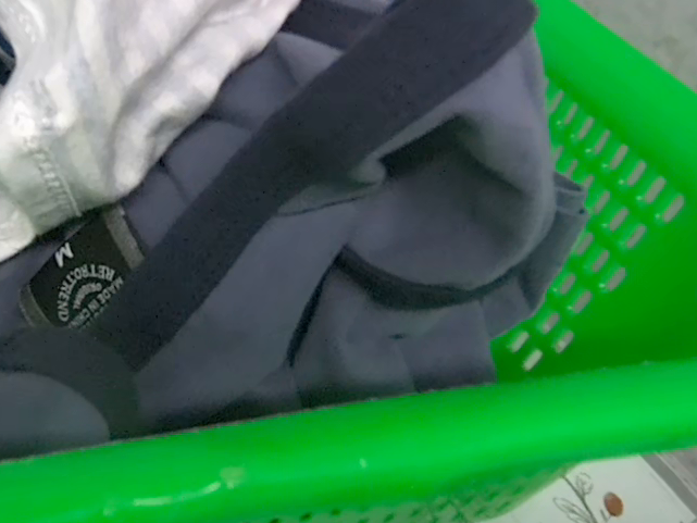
How much distance separates the camera from the green basket at (146, 509)? Answer: 3.9 in
Find the real distance, not the image one, between the spot at pixel (163, 345) and the green basket at (146, 509). Answer: 2.3 in
When you look at this picture and think about how far things are from the camera, which would you say is nearer, the spot at pixel (66, 215) or the spot at pixel (352, 443)? Answer: the spot at pixel (352, 443)
need distance the spot at pixel (352, 443) to the spot at pixel (587, 254) Answer: 5.6 in
Which is farther out, the spot at pixel (300, 38) or the spot at pixel (163, 345)? Answer: the spot at pixel (300, 38)
